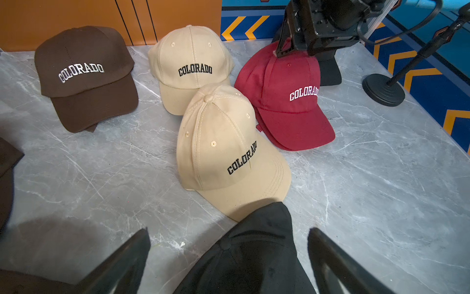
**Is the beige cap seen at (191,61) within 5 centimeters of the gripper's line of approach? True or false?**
false

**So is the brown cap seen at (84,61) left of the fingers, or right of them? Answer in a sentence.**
For the brown cap seen at (84,61), it's left.

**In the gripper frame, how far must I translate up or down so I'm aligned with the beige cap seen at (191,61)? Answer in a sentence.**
The gripper should go 7.5 centimeters up.

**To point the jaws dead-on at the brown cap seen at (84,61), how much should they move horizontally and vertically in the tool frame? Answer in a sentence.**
Move 28.7 centimeters left and 7.7 centimeters up.

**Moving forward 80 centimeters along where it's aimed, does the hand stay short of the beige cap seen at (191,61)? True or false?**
false

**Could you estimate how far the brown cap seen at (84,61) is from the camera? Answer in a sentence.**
It's about 32.3 centimeters away.

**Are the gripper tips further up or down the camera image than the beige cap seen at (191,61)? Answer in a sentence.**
The gripper tips are further down in the camera image.

